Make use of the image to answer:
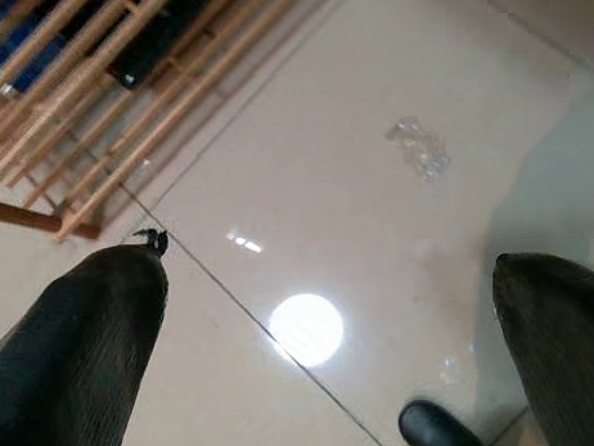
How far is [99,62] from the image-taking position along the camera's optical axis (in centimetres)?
55.4

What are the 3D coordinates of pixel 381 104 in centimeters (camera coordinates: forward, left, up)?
(76.4, -12.2, 17.1)

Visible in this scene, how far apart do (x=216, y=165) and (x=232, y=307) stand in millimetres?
212

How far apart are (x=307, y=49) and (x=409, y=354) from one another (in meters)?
0.461

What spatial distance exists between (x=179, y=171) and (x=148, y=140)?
65 millimetres

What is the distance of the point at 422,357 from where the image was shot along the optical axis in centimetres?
70.8

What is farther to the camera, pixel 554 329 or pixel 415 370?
pixel 415 370

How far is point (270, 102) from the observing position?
30.80 inches

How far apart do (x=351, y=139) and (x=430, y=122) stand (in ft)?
0.372

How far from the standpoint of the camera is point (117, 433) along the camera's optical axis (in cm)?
7.9

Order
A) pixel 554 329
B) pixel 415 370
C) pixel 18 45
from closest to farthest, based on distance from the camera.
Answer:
1. pixel 554 329
2. pixel 18 45
3. pixel 415 370

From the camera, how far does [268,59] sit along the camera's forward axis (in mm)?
787

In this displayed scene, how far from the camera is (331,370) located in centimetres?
72.3

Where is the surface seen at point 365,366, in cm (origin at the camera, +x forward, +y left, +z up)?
(71.7, -9.3, -19.5)

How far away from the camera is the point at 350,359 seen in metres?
0.721

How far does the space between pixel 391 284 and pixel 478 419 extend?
8.03 inches

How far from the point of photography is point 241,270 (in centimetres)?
76.0

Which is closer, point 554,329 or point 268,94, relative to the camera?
point 554,329

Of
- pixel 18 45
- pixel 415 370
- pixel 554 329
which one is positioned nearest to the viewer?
pixel 554 329

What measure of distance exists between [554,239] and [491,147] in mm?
151

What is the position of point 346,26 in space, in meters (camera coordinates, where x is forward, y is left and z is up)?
(0.781, -0.074, 0.292)

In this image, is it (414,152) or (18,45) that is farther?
(414,152)

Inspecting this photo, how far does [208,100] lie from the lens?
792 mm
